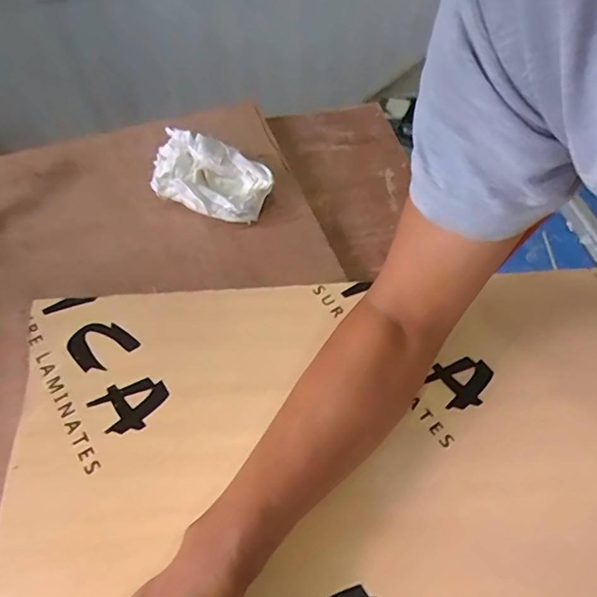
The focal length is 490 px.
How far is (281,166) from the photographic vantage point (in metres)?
0.631

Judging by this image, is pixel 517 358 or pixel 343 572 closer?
pixel 343 572

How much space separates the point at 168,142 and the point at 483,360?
0.435 metres

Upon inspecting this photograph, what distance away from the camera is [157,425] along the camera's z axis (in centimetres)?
42.6

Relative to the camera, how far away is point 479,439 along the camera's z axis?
1.390 feet

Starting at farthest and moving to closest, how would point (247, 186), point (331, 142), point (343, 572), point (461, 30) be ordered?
point (331, 142) > point (247, 186) > point (343, 572) > point (461, 30)

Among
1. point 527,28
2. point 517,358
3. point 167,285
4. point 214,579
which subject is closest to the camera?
point 527,28

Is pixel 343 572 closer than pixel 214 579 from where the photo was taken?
No

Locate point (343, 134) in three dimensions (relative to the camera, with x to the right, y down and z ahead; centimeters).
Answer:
(6.3, -23.1, 69.3)

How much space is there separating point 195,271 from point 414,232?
26.5cm

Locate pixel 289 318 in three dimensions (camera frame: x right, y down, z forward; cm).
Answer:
(-0.8, 2.0, 48.8)

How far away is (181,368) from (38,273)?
0.699 ft

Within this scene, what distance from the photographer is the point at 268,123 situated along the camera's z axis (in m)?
0.673

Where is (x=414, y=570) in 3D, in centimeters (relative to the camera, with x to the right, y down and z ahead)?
(8.7, 20.3, 36.9)

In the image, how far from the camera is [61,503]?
0.389 metres

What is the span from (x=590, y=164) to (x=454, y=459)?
0.267 metres

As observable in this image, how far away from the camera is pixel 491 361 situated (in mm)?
466

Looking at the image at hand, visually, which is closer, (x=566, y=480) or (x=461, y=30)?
(x=461, y=30)

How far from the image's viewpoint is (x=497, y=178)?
0.272 m

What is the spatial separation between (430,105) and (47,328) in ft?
1.301

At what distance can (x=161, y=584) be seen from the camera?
1.074 feet

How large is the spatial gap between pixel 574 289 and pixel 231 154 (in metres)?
0.399

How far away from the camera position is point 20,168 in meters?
0.610
